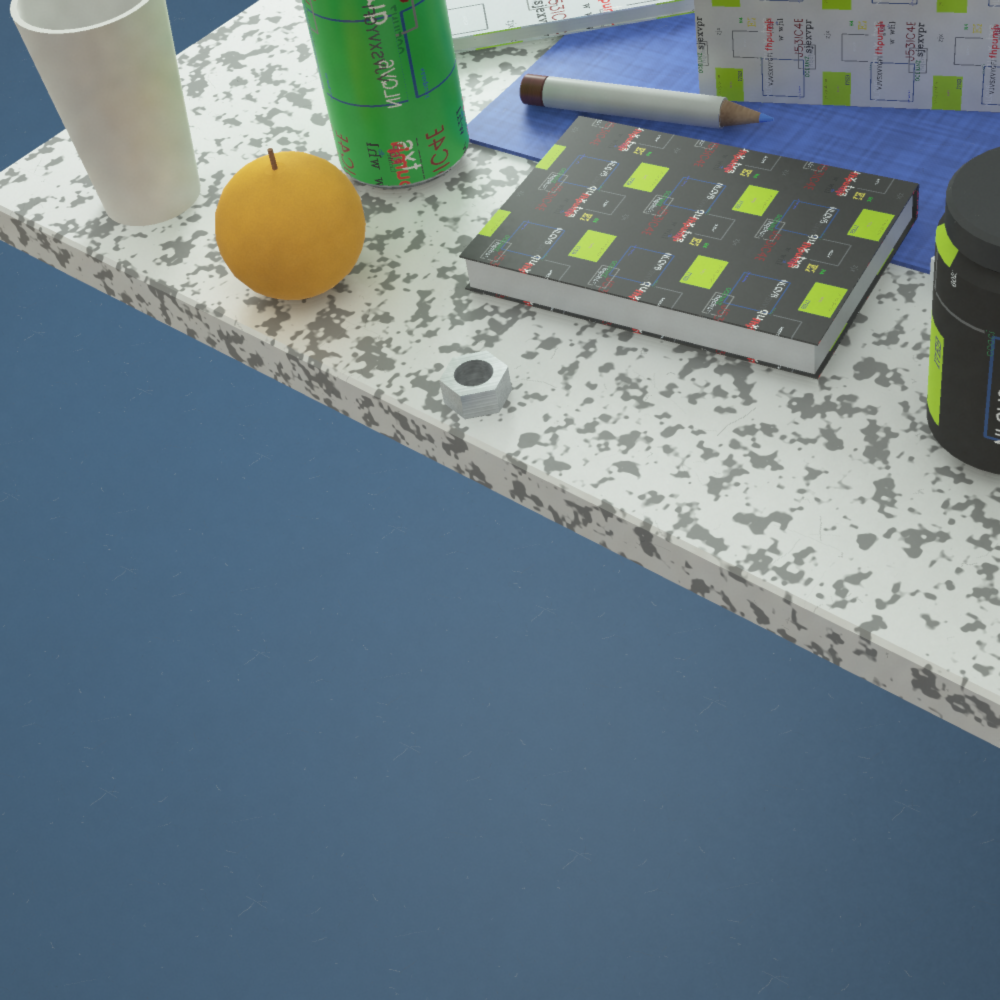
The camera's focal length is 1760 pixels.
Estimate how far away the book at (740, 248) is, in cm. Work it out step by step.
Actual size ≈ 17.2 cm
Edge pixels: (514, 191), (876, 283)
Apparent size = √((876 - 514)² + (283 - 191)²) = 374 px
Distance = focal length × actual size / apparent size = 1760 × 17.2 / 374 = 80.9 cm
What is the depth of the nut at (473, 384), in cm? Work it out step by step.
Actual size ≈ 2.9 cm
Edge pixels: (442, 391), (509, 378)
Apparent size = √((509 - 442)² + (391 - 378)²) = 68 px
Distance = focal length × actual size / apparent size = 1760 × 2.9 / 68 = 75.1 cm
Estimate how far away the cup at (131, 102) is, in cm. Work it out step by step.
Actual size ≈ 5.9 cm
Edge pixels: (60, 116), (182, 93)
Apparent size = √((182 - 60)² + (116 - 93)²) = 124 px
Distance = focal length × actual size / apparent size = 1760 × 5.9 / 124 = 83.7 cm
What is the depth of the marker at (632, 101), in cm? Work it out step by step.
Actual size ≈ 13.0 cm
Edge pixels: (520, 87), (772, 119)
Apparent size = √((772 - 520)² + (119 - 87)²) = 254 px
Distance = focal length × actual size / apparent size = 1760 × 13.0 / 254 = 90.1 cm
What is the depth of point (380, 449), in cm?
171.5
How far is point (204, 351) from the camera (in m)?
1.859
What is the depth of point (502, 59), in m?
0.939
